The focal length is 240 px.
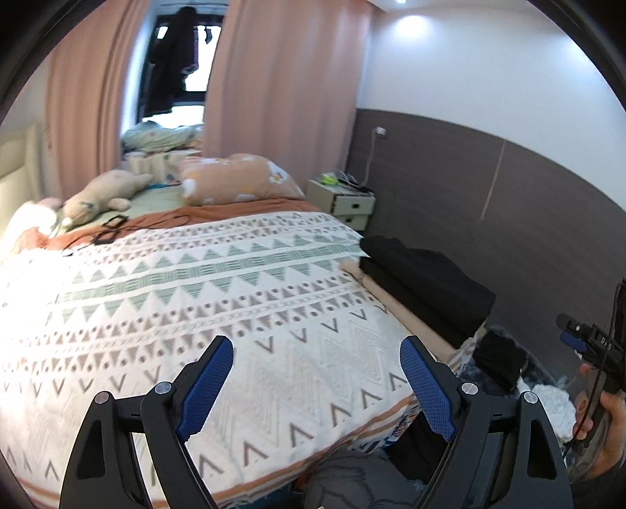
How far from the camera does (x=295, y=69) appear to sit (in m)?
1.304

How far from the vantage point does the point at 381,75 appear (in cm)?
153.1

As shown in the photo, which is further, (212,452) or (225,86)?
(225,86)

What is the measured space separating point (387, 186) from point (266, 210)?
1189 millimetres

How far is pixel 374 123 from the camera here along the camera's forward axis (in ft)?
5.814

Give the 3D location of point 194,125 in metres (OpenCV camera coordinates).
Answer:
(-1.004, -1.209, 1.552)

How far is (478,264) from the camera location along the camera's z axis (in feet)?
4.087

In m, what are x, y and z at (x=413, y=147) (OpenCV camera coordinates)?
(0.744, -0.924, 1.532)

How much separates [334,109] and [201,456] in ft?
7.076

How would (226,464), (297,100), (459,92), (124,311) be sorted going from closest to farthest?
1. (226,464)
2. (124,311)
3. (459,92)
4. (297,100)

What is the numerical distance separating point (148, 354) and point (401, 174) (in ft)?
6.221

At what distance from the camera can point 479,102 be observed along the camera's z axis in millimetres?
960

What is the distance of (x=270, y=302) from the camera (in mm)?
573

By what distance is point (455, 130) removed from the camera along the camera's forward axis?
47.11 inches

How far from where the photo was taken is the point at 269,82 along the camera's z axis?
1.325m

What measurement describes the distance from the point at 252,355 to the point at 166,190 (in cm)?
134.2

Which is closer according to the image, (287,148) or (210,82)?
(210,82)

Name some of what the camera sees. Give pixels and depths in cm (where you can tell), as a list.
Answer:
- peach pillow [239,178]: 112.2 cm
- plush toy [106,192]
- white triangle-patterned bedspread [196,298]: 53.3 cm
